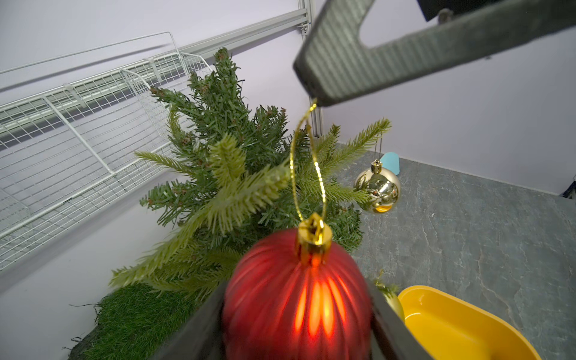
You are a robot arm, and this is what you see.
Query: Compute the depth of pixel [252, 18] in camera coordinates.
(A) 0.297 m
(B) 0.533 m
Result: (B) 0.533 m
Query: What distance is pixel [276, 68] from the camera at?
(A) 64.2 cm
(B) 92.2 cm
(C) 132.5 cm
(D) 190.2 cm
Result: (A) 64.2 cm
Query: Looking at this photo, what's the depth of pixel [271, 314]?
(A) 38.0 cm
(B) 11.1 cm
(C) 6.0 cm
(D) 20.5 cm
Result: (C) 6.0 cm
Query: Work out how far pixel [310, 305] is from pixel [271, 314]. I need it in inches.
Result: 0.5 in
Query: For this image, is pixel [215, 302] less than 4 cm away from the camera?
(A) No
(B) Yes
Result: (A) No
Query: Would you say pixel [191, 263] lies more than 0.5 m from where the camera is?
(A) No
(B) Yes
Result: (A) No
